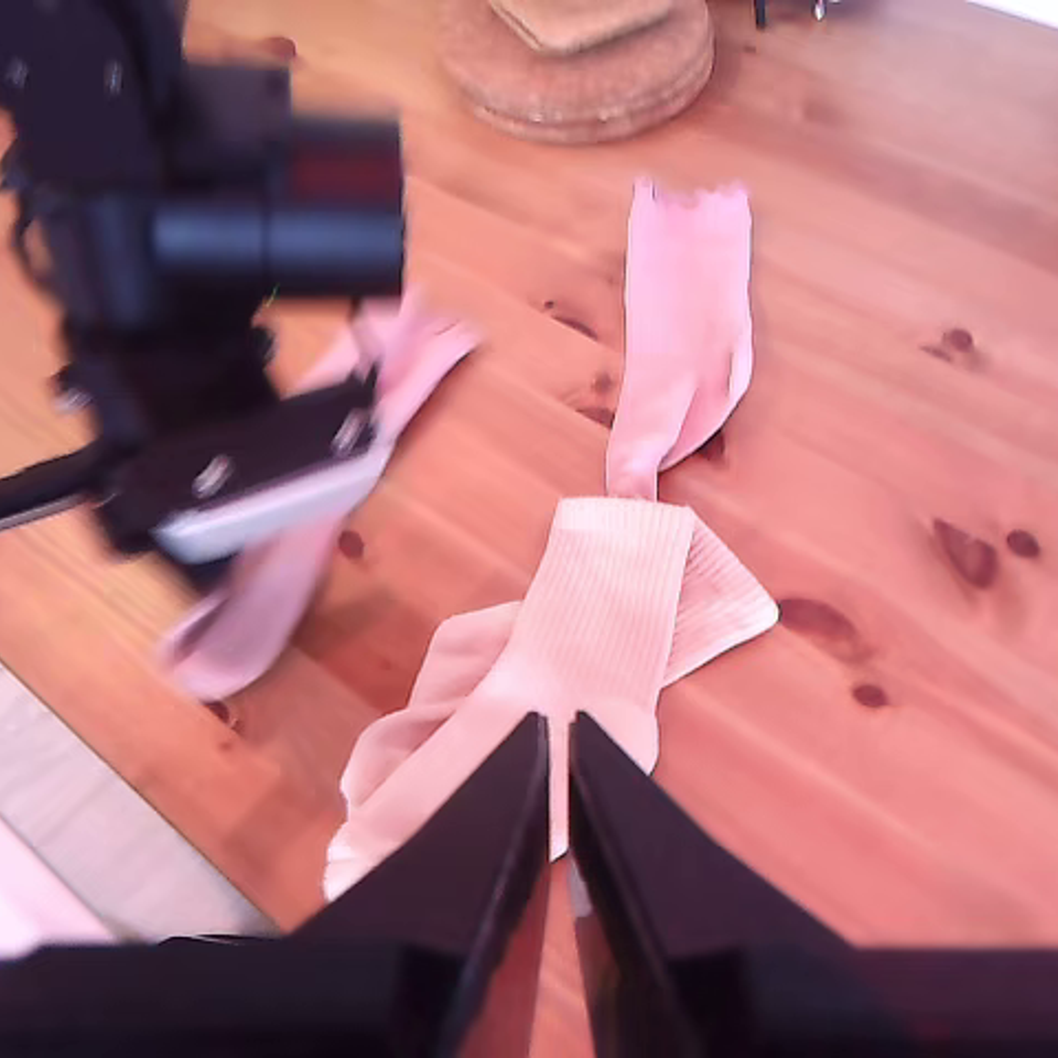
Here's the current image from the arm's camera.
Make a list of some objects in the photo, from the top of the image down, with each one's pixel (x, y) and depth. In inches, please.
1. round cork trivet: [640, 80]; 24.9 in
2. pink sock: [631, 594]; 17.1 in

